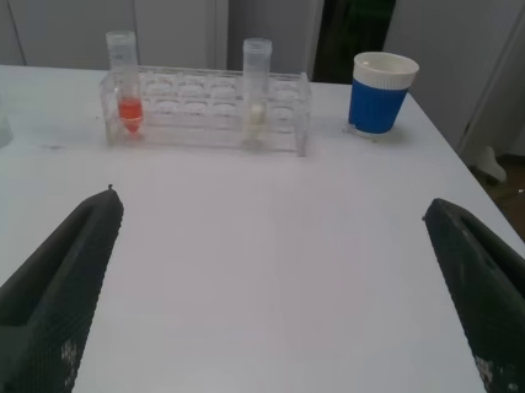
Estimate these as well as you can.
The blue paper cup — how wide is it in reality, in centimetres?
6.2 centimetres.
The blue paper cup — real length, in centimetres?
10.4 centimetres.
